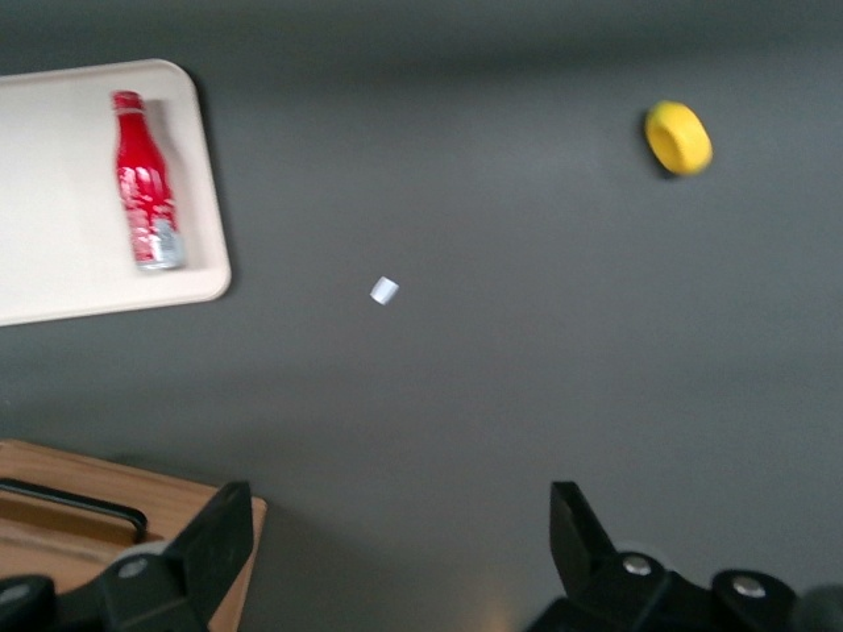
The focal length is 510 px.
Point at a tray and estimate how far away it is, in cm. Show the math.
Position in the image: (66, 253)
Endpoints: (87, 68), (116, 310)
Apparent size = √((116 − 87)² + (310 − 68)²) = 244 px
Actual size ≈ 27.4 cm
Depth = focal length × actual size ÷ apparent size = 510 × 27.4 ÷ 244 = 57.3 cm
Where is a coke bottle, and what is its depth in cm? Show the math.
Position in the image: (141, 170)
Endpoints: (123, 91), (162, 267)
Apparent size = √((162 − 123)² + (267 − 91)²) = 180 px
Actual size ≈ 19.2 cm
Depth = focal length × actual size ÷ apparent size = 510 × 19.2 ÷ 180 = 54.4 cm
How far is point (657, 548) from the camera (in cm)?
70.2
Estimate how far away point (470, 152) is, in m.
0.591
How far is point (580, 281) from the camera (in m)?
0.625
